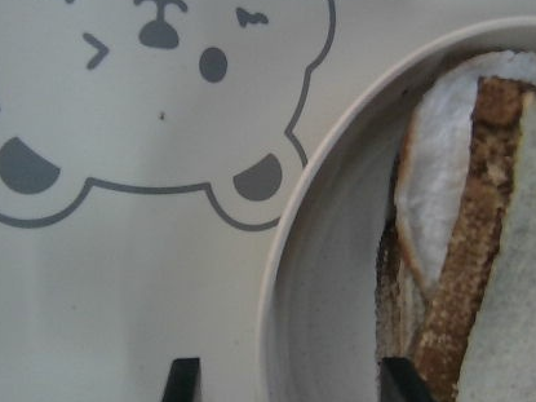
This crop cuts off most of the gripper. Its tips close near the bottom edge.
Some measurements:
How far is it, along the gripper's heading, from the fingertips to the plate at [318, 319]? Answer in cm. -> about 4.5 centimetres
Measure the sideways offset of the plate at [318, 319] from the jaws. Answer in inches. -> 0.5 inches right
